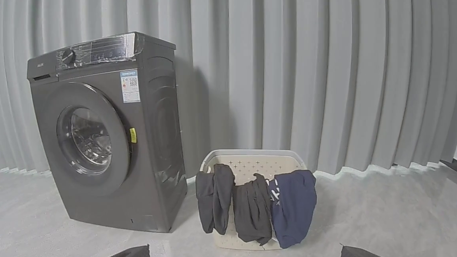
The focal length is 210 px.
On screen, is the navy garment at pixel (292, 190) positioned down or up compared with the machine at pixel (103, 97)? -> Down
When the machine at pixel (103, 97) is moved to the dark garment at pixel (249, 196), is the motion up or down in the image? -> Down
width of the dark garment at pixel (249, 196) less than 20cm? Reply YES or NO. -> YES
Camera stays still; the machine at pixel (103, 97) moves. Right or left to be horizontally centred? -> Right
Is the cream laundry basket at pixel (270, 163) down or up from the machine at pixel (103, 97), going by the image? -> Down
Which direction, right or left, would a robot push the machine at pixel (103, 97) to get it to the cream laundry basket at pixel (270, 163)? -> Right
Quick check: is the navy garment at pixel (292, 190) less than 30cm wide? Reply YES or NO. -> YES
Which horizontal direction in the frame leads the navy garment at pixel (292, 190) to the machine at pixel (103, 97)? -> Left
